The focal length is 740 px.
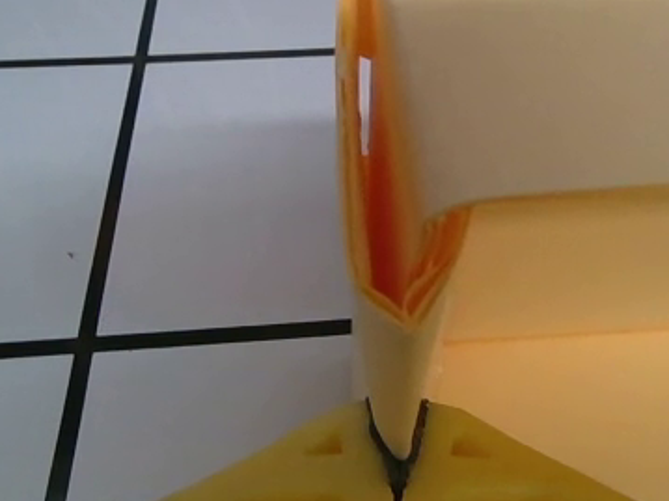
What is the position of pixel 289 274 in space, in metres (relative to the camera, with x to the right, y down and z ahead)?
(-0.010, 0.005, 0.174)

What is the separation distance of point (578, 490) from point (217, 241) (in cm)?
12.4

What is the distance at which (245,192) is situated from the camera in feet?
0.625

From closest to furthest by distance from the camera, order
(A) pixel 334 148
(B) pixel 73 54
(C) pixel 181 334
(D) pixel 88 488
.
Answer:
(D) pixel 88 488
(C) pixel 181 334
(A) pixel 334 148
(B) pixel 73 54

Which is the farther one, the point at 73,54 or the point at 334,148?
the point at 73,54

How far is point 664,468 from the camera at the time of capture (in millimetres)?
143

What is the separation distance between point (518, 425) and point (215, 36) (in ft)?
0.501

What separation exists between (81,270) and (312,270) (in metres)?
0.053

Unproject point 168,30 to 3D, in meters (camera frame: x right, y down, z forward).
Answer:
(-0.053, -0.070, 0.234)

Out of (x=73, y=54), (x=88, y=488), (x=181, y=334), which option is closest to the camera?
(x=88, y=488)

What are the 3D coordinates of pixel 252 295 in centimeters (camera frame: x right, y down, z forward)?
(-1.8, 1.0, 17.1)

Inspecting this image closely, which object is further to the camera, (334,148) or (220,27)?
(220,27)

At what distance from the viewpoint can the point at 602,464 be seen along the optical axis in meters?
0.143

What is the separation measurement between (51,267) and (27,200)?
0.079ft

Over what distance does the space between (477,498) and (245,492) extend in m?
0.022

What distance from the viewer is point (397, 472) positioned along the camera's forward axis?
0.251 feet

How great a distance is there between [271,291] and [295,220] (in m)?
0.021

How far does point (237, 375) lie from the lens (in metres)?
0.159

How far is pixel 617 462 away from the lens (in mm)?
144

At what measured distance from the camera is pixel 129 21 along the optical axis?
0.238 meters

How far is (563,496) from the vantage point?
7.1 cm

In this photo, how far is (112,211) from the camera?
0.616ft
